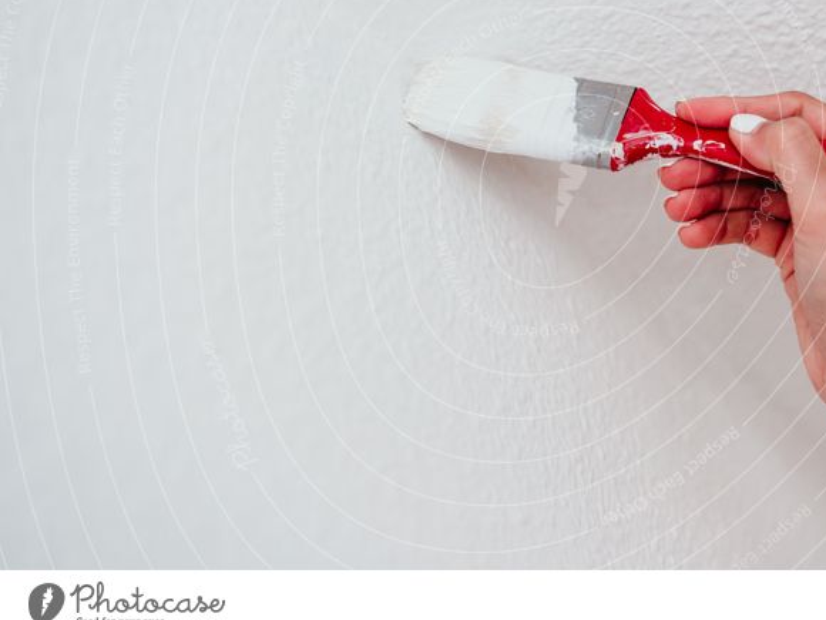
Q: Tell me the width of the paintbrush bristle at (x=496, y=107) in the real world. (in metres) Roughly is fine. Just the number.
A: 0.04
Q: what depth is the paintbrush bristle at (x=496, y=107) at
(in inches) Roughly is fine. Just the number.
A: 23
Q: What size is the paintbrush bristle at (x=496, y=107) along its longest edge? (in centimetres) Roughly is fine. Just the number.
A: 7
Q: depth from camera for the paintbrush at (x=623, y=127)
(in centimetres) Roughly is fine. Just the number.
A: 59
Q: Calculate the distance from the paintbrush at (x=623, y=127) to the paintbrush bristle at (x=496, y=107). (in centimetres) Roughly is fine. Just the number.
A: 5
